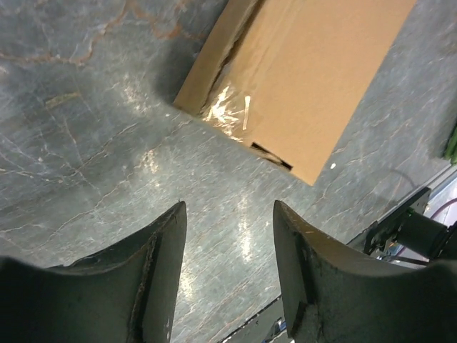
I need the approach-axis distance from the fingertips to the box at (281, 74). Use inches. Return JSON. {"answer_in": 2.6}
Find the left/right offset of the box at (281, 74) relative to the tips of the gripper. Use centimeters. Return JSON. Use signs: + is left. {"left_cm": -3.1}
